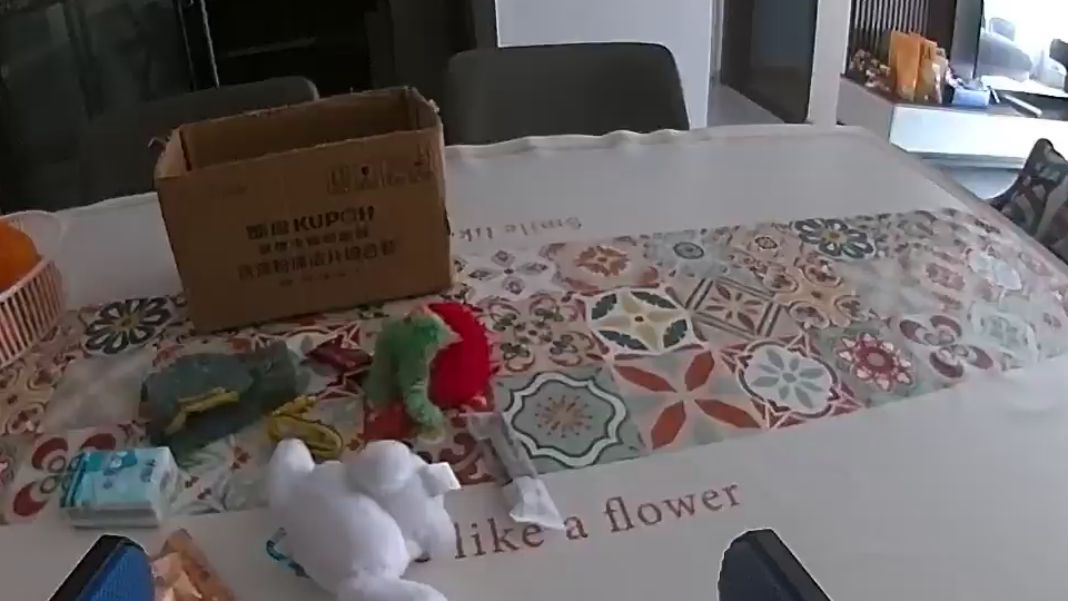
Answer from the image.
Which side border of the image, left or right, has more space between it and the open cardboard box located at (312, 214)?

right

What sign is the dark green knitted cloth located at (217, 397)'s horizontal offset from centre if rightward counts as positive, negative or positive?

negative

